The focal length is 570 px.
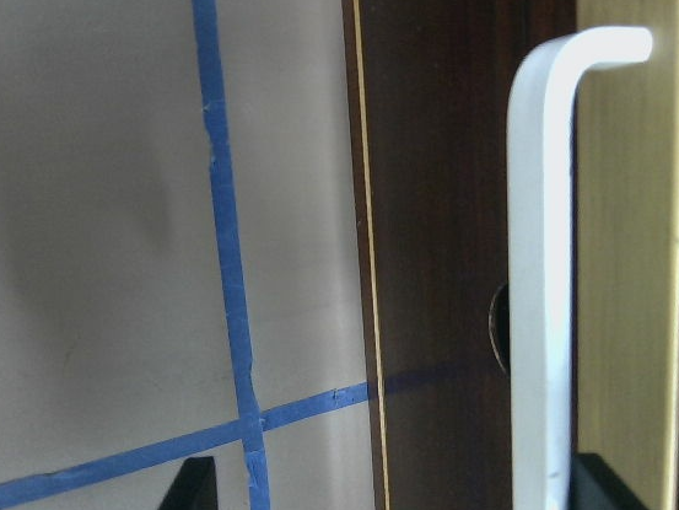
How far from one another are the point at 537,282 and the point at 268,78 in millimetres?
168

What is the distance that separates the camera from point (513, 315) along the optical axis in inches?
5.55

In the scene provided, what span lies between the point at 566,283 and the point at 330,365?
17.0cm

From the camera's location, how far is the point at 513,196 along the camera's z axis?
135 millimetres

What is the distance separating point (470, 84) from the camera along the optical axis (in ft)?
0.620

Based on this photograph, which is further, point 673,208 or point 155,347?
point 155,347

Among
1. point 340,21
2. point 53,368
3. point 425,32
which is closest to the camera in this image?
point 425,32

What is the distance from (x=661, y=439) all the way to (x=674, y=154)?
0.067 metres

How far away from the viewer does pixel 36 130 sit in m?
0.217

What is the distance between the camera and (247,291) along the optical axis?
26.1 cm

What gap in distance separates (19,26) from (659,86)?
21.3 centimetres

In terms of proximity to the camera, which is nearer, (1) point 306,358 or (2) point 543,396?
(2) point 543,396

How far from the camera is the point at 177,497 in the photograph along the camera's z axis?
0.124 metres

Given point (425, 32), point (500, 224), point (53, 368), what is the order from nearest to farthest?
point (500, 224) < point (425, 32) < point (53, 368)

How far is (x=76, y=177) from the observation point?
0.225 metres

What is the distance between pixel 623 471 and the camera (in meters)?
0.146

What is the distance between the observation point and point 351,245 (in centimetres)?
28.2

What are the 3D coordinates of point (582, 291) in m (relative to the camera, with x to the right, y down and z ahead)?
(0.065, 0.010, 0.151)

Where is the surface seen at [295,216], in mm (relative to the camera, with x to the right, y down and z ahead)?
(-21, -18, 267)

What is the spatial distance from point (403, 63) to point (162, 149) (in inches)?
4.10

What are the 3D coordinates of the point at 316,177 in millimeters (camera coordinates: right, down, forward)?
(-11, -37, 270)

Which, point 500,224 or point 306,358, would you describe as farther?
point 306,358

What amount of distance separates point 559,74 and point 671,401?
0.261 ft
